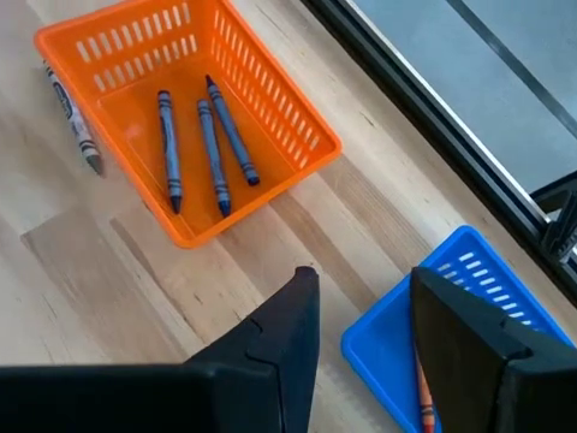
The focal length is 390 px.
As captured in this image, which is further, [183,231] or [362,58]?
[362,58]

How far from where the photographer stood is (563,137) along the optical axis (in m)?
1.495

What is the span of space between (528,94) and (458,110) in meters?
0.384

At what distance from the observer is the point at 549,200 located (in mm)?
322

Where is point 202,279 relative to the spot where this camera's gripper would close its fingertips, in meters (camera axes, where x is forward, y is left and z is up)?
(0.153, 0.078, -0.022)

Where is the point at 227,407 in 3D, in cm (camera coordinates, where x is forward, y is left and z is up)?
(3.7, 0.6, -1.8)

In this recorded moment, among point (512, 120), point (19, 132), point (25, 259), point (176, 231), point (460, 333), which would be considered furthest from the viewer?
point (512, 120)

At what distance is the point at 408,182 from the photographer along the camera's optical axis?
0.304 metres

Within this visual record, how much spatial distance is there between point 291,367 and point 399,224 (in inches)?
9.60

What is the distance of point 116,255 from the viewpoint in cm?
25.7

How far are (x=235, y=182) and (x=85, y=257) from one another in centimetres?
10.3

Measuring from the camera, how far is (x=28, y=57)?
0.950 feet

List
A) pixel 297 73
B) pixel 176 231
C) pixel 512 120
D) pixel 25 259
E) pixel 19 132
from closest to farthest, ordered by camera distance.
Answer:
1. pixel 176 231
2. pixel 25 259
3. pixel 19 132
4. pixel 297 73
5. pixel 512 120

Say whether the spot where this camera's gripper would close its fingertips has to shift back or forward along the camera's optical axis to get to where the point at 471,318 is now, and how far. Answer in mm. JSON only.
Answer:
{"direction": "back", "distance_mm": 37}

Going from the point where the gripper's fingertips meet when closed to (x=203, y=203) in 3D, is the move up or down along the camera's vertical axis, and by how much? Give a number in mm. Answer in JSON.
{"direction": "up", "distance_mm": 27}

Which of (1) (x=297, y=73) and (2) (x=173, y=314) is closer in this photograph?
(2) (x=173, y=314)

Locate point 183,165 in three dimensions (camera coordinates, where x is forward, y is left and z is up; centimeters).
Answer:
(27.8, 7.1, 3.5)

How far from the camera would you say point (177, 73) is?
29.8cm

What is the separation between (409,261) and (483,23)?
1790mm

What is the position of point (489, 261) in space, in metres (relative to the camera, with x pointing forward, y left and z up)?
(0.234, -0.128, -0.029)

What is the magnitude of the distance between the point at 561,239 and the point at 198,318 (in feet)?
0.879

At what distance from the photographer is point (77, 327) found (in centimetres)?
24.1

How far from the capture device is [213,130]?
0.284 m

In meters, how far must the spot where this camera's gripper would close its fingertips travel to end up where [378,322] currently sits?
0.169

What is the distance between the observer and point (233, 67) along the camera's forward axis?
287 mm

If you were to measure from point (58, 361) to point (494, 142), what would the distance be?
61.36 inches

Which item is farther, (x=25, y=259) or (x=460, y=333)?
(x=25, y=259)
